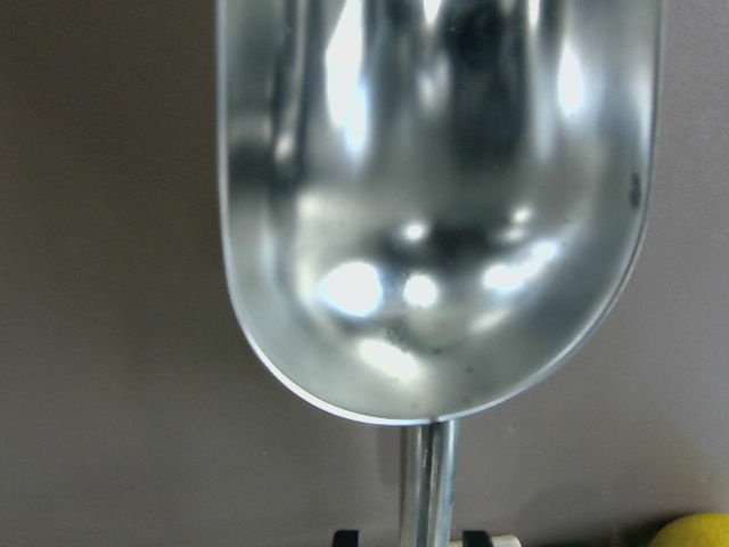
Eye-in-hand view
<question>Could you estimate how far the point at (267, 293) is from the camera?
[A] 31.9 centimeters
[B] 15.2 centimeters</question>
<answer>[B]</answer>
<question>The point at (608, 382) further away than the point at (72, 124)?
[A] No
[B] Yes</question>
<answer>[B]</answer>
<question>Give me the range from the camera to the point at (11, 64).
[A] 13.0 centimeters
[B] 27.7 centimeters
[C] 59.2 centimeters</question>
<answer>[A]</answer>
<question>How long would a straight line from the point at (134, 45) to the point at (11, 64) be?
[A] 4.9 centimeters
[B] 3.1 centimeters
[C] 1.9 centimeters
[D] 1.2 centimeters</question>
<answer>[B]</answer>
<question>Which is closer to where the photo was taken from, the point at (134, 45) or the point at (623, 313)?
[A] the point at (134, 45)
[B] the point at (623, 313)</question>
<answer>[A]</answer>
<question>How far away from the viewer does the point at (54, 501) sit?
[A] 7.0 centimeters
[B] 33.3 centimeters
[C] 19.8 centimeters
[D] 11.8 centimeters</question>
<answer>[C]</answer>
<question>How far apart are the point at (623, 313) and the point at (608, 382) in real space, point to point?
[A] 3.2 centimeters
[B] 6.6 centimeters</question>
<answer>[A]</answer>
